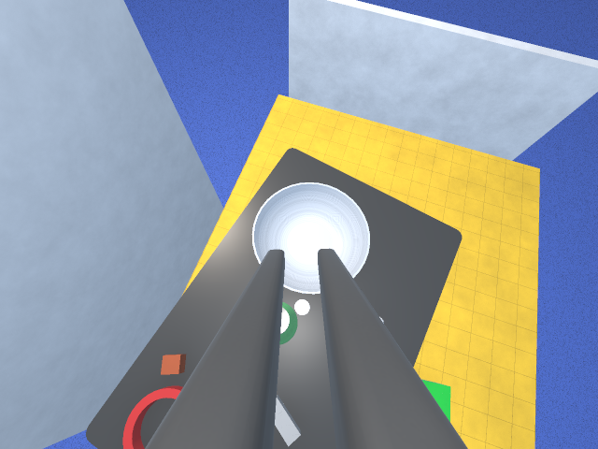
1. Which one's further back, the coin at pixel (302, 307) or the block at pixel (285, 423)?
the coin
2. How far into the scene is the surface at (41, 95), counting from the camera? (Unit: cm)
48 cm
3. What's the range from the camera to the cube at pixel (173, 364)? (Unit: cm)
41 cm
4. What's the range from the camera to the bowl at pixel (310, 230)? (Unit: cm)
52 cm
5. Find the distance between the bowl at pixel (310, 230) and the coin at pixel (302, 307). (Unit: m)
0.13 m
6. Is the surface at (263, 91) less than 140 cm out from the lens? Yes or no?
no
